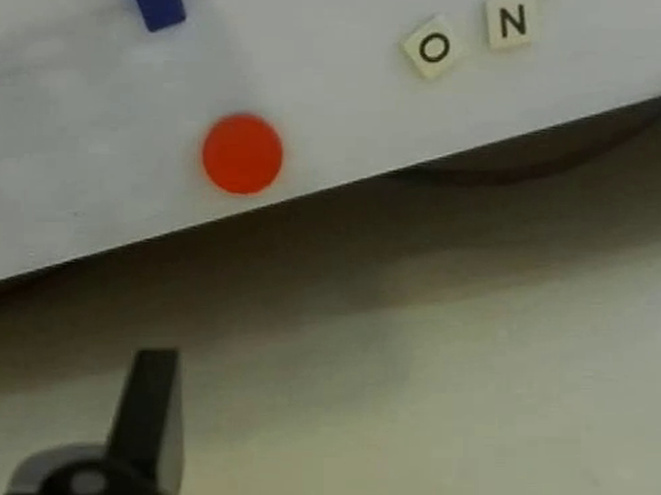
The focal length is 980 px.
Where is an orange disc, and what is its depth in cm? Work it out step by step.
Pixel: (244, 145)
Endpoints: (206, 136), (279, 172)
Apparent size = sqrt((279 - 206)**2 + (172 - 136)**2) = 81 px
Real size ~ 3.2 cm
Depth = focal length * real size / apparent size = 980 * 3.2 / 81 = 38.7 cm
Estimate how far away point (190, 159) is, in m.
0.395
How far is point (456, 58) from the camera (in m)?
0.380
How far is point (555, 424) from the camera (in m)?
0.337
